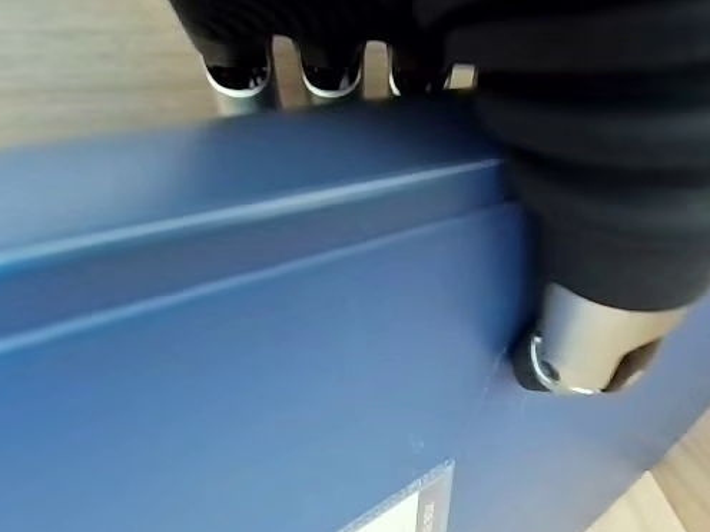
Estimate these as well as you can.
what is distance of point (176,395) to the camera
6.1 cm
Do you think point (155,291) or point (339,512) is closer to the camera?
Point (155,291)
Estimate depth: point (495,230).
7.3 cm
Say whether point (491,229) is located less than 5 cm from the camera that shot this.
No
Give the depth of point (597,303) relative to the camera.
7.1 cm
